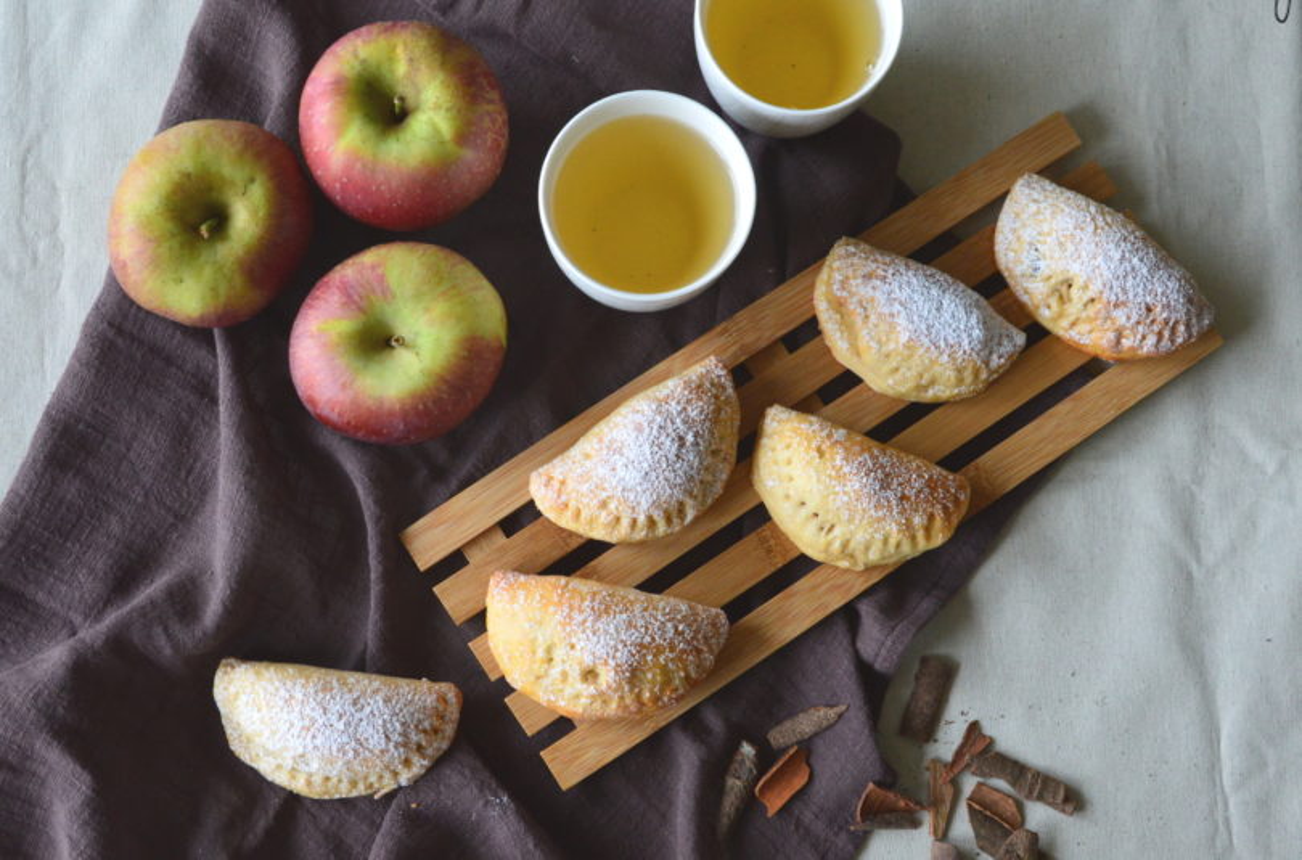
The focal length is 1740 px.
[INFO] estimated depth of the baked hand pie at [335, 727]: 62.4 cm
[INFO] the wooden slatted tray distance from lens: 65.3 cm
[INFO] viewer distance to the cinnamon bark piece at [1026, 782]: 65.2 cm
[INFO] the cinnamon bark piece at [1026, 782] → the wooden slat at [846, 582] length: 10.2 cm
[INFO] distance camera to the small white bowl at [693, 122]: 62.8 cm
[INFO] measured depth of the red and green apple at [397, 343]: 61.3 cm
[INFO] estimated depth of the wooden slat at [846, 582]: 64.3 cm
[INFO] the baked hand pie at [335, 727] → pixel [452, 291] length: 16.1 cm
